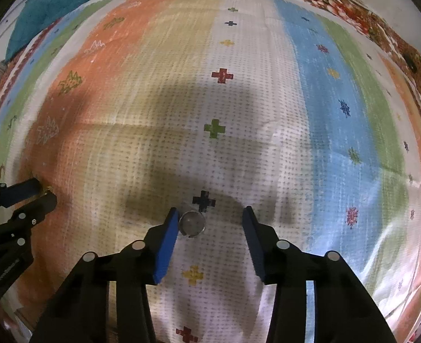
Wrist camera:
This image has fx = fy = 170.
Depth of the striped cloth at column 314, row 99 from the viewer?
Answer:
Roughly 6 in.
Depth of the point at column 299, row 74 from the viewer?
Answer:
Roughly 6 in.
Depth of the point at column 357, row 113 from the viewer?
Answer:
Roughly 6 in.
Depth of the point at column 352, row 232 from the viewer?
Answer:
Roughly 5 in.
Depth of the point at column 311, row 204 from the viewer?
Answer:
Roughly 5 in.
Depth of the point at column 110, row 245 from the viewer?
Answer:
Roughly 4 in.
